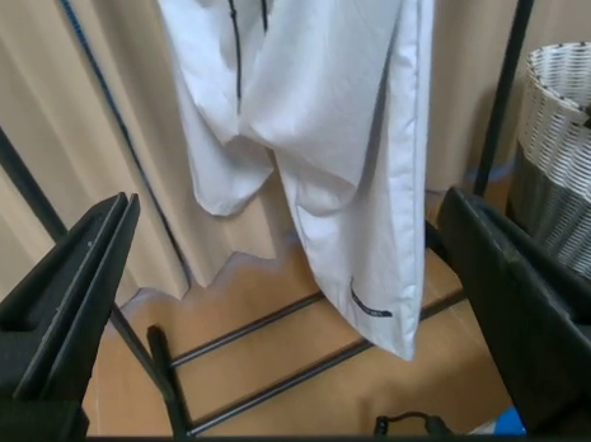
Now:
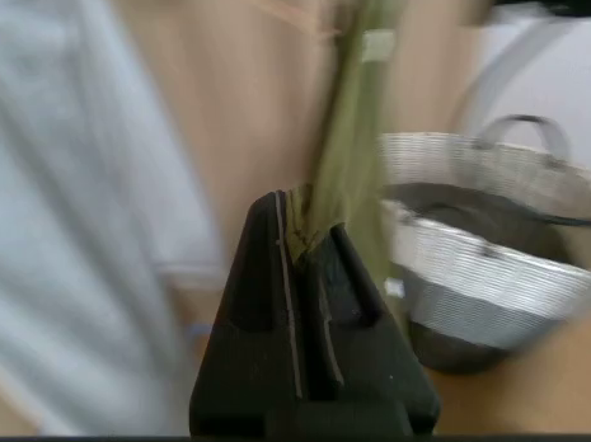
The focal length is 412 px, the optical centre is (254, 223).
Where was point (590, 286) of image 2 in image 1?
out of view
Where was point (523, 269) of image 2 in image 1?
out of view
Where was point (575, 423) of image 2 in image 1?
out of view
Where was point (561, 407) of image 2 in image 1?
out of view
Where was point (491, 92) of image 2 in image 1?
out of view
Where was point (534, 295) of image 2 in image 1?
out of view
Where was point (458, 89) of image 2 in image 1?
out of view
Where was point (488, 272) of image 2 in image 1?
out of view
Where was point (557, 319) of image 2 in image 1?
out of view
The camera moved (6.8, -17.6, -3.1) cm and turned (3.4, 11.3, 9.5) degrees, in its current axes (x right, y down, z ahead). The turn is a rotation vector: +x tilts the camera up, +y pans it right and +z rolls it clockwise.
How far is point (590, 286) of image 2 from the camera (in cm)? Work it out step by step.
Same point in image 1: out of view, so can't triangulate
Depth by eye: about 61.3 cm
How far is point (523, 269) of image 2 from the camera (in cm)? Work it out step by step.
Same point in image 1: out of view, so can't triangulate
Depth by eye: about 64.8 cm
